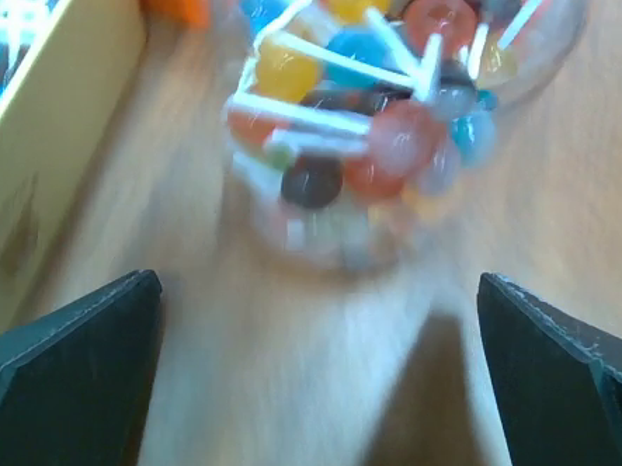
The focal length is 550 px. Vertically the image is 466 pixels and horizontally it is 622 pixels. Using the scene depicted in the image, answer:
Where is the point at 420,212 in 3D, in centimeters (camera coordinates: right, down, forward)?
(3.6, -0.7, 17.7)

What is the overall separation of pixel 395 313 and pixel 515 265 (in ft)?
0.144

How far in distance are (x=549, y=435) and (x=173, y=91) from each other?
0.153 m

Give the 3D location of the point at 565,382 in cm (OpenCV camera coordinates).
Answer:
(4.3, 2.5, 9.1)

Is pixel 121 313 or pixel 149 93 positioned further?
pixel 149 93

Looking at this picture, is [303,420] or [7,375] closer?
[7,375]

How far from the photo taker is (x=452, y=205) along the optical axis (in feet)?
0.588

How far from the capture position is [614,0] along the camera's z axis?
0.754 ft

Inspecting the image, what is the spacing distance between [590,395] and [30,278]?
5.16 inches

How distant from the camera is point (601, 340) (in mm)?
96

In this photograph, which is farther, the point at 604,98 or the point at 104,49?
the point at 604,98

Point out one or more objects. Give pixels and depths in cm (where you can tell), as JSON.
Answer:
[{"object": "cream tin", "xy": [17, 177], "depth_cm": 12.7}, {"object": "clear jar", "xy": [368, 93]}]

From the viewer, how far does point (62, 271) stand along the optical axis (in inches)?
6.26

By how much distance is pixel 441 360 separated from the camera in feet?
0.520

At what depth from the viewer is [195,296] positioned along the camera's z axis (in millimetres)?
160

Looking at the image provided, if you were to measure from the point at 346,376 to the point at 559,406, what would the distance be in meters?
0.070

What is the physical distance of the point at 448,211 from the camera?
17.8 centimetres

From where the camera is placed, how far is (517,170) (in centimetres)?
18.7
